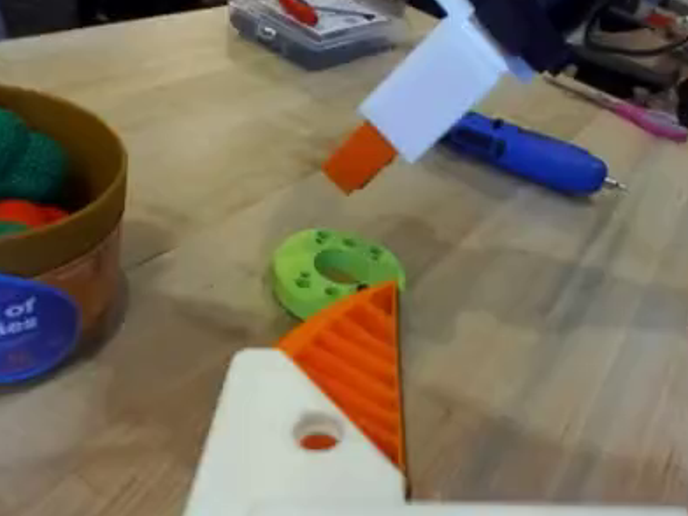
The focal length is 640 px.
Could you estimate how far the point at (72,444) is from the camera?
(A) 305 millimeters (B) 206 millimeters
A
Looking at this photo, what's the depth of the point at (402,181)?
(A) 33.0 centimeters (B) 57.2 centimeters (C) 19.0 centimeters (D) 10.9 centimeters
B
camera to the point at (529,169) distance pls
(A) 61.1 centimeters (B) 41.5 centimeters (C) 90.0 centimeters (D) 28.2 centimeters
A
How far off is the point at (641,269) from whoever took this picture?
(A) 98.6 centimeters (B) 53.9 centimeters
B
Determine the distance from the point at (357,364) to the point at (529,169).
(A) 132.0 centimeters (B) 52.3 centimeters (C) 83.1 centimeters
B
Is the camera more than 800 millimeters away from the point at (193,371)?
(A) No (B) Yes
A
